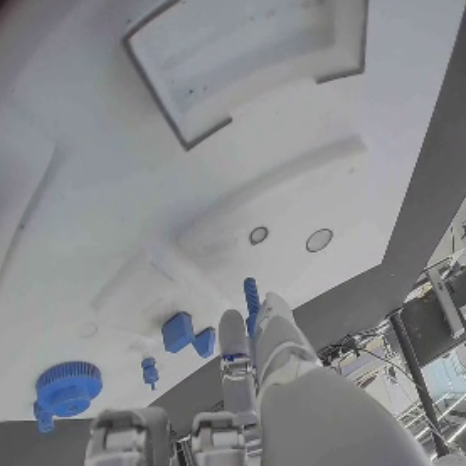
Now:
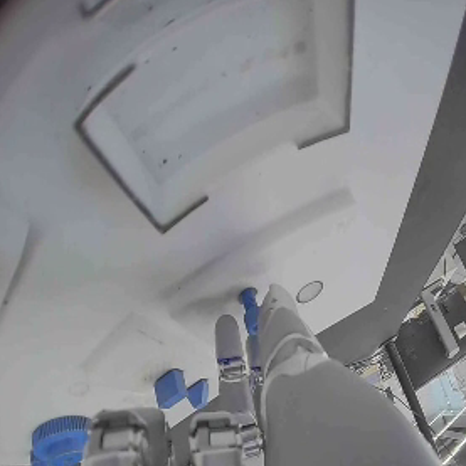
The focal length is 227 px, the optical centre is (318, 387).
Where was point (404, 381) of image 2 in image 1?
[409, 355]
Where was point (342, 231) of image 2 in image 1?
[353, 179]
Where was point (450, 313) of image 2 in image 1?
[456, 293]
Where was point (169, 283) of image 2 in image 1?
[184, 213]
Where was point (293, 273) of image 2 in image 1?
[304, 217]
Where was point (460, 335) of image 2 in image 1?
[465, 316]
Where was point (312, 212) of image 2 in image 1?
[325, 155]
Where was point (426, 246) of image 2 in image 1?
[434, 210]
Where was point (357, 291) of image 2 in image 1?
[365, 252]
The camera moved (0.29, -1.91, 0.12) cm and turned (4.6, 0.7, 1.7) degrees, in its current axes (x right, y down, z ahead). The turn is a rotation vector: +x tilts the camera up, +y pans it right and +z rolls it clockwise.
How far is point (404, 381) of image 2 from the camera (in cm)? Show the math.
In image 1: (409, 355)
Lens distortion: too large to triangulate
Depth by eye ≈ 57.8 cm
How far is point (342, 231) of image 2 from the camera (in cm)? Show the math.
In image 1: (353, 179)
Lens distortion: too large to triangulate
Depth by eye ≈ 12.7 cm
